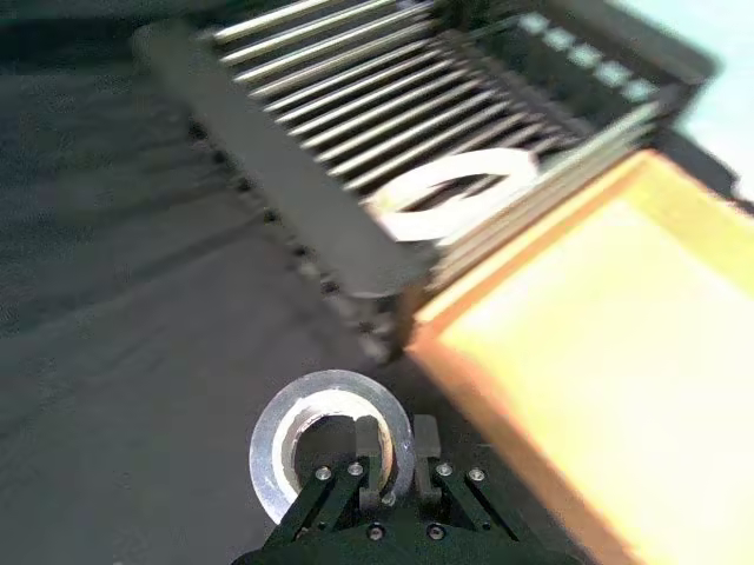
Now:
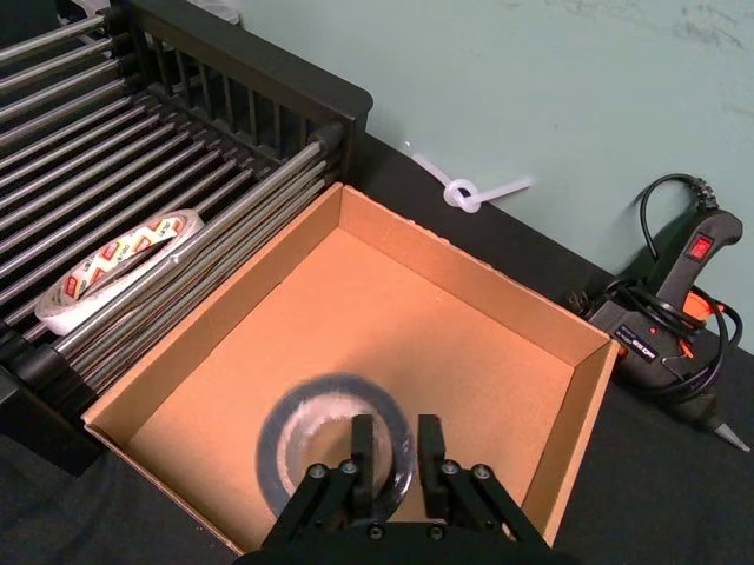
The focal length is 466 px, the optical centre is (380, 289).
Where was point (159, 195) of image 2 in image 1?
[452, 134]
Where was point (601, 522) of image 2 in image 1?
out of view
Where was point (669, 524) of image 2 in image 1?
out of view
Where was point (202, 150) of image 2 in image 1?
[489, 100]
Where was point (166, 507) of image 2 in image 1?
[454, 416]
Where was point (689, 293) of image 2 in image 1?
out of view
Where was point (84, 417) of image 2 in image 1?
[420, 315]
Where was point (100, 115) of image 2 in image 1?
[400, 54]
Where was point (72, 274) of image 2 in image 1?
[386, 191]
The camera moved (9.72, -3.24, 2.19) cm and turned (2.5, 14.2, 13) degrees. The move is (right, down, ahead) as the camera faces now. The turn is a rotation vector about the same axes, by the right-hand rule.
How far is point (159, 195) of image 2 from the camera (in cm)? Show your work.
Same point in image 1: (452, 134)
Lens distortion: small
With the camera's turn undone = (452, 134) rotated by (-2.5, -14.2, -13) degrees = (303, 157)
Parallax in x = 303 − 159 = 144 px
Pixels from centre = 303 − 380 = -77 px
Depth = (focal length × move right − pixels from centre × move ahead) / parallax = (466 × 9.72 − (-77) × 2.19) / 144 = (4529.52 − (-168.63)) / 144 = 4698.15 / 144 = 32.6 cm
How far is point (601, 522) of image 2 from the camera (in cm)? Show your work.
Same point in image 1: out of view, so can't triangulate
Depth ≈ 24.5 cm
